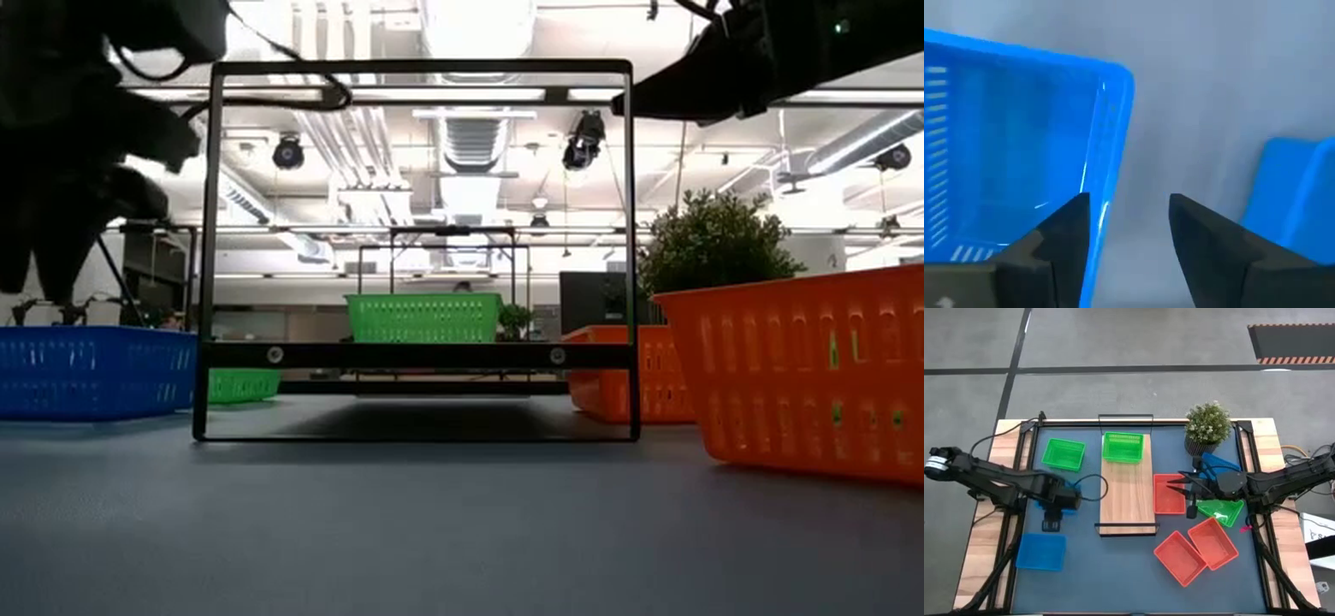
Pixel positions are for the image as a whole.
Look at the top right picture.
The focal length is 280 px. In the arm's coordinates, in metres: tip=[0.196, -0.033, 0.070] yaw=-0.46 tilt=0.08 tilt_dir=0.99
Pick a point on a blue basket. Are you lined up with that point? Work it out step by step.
Blue basket: at (984, 145)
Spot straight below the gripper: (1120, 156)
Gap right in the picture ~ -0.086 m
Gap up in the picture ~ 0.007 m
Picture right, in the arm's axes = (cos(yaw), sin(yaw)) = (cos(-0.46), sin(-0.46)) = (0.896, -0.444)
Picture up, in the arm's axes = (-sin(yaw), cos(yaw)) = (0.444, 0.896)
Move = gap right * picture right + gap up * picture up = -0.086 * (0.896, -0.444) + 0.007 * (0.444, 0.896) = (-0.074, 0.044) m
Goal = tip + move = (0.196, -0.033) + (-0.074, 0.044) = (0.122, 0.011) m
Length of the move = sqrt((-0.074)**2 + 0.044**2) = 0.086 m
Lined up (within 0.02 m)? 0.086 >= 0.02, so no
